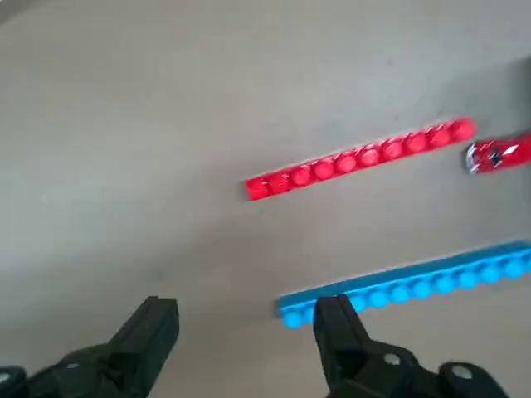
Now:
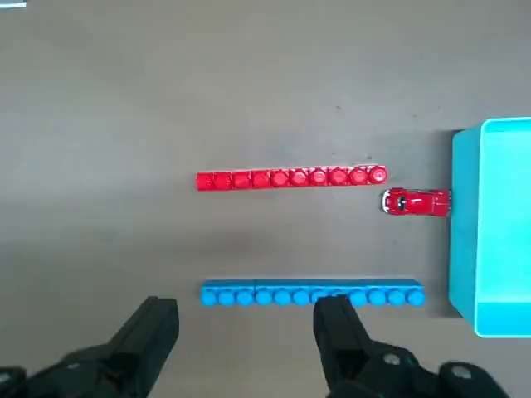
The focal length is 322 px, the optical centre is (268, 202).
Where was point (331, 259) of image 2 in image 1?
[420, 240]
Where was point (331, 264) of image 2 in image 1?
[421, 246]
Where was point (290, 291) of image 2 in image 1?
[383, 289]
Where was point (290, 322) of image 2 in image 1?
[388, 323]
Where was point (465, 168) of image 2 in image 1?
out of view
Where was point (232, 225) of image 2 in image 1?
[298, 230]
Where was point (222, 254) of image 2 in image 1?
[293, 265]
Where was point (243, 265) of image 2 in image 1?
[320, 272]
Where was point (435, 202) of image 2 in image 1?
out of view
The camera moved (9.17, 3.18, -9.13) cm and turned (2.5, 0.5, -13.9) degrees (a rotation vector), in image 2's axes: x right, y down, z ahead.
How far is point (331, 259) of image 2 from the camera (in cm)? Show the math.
In image 1: (420, 240)
Lens distortion: small
With the camera's turn undone = (420, 240) rotated by (-2.5, -0.5, 13.9) degrees = (403, 289)
Disparity in x = 403 − 331 = 72 px
Pixels from centre = 403 − 268 = 135 px
Depth = (focal length × move right − pixels from centre × move ahead) ÷ disparity = (322 × 9.17 − 135 × (-9.13)) ÷ 72 = (2952.74 − (-1232.55)) ÷ 72 = 4185.29 ÷ 72 = 58.1 cm
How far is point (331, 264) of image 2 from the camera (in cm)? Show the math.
In image 1: (421, 246)
Lens distortion: small
With the camera's turn undone = (421, 246) rotated by (-2.5, -0.5, 13.9) degrees = (402, 296)
Disparity in x = 402 − 331 = 71 px
Pixels from centre = 402 − 268 = 134 px
Depth = (focal length × move right − pixels from centre × move ahead) ÷ disparity = (322 × 9.17 − 134 × (-9.13)) ÷ 71 = (2952.74 − (-1223.42)) ÷ 71 = 4176.16 ÷ 71 = 58.8 cm
